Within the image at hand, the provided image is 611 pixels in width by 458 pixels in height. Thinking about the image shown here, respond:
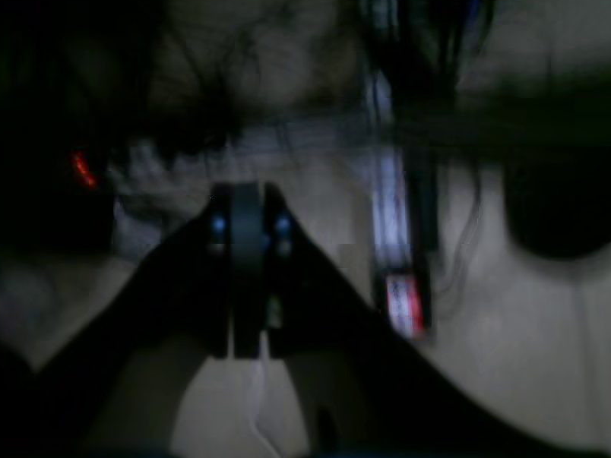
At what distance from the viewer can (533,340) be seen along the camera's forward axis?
1.541 feet

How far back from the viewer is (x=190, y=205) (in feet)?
1.396

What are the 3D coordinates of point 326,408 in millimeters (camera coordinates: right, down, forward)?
(4, 33, 78)

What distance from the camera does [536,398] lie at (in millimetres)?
483

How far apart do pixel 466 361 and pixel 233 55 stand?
15.89 inches

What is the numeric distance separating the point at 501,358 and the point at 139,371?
19.09 inches

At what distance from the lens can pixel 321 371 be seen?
7.8 cm

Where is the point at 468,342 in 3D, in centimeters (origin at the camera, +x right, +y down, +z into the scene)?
(17.1, 12.2, 47.1)

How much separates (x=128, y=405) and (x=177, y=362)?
0.021 meters

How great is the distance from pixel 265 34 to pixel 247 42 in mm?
19

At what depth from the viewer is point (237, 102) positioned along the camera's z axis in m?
0.410

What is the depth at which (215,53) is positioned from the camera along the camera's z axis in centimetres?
40.0

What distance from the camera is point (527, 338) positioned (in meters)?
0.470

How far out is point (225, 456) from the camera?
0.453 metres

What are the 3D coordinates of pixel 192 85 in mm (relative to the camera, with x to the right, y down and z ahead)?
(-114, -145, 405)

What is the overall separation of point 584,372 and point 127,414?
21.05 inches

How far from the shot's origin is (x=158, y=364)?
72mm

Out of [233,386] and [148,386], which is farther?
[233,386]

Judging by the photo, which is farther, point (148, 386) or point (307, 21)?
point (307, 21)

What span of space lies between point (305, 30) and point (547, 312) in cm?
37.5

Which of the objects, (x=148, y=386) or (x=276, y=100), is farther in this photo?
(x=276, y=100)
